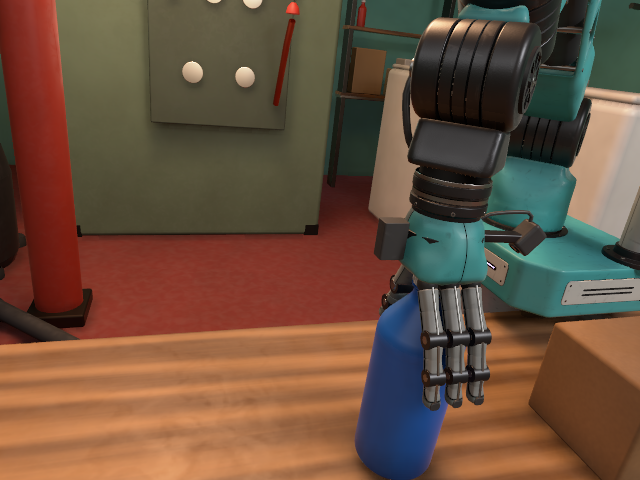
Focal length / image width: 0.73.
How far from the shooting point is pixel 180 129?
8.815 ft

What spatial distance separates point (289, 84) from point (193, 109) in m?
0.577

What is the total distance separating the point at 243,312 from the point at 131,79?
4.610 feet

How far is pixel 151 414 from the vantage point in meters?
0.502

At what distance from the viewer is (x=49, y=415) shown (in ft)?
1.596

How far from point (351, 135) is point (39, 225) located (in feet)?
11.122

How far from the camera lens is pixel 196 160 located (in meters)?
2.779

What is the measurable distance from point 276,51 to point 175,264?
129.9cm

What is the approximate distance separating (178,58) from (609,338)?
2.476 metres

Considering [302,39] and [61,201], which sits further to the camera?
[302,39]

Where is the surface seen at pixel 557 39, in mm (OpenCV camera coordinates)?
(308, -260, 609)

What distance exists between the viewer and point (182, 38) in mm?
2450

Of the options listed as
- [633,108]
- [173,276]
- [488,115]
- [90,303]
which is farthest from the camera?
[173,276]

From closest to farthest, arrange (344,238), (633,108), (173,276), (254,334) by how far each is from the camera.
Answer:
(254,334), (633,108), (173,276), (344,238)

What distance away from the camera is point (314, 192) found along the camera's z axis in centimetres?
306.7

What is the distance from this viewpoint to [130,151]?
2658 millimetres

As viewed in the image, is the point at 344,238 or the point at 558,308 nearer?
the point at 558,308

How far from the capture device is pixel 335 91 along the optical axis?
4181 millimetres

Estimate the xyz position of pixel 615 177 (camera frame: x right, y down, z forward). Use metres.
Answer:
(1.063, -0.225, 1.691)

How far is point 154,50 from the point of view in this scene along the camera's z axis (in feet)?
7.990

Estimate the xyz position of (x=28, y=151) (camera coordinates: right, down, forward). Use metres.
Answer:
(-1.032, -0.313, 1.665)

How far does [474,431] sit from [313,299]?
1.851 meters

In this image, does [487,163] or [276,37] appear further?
[276,37]
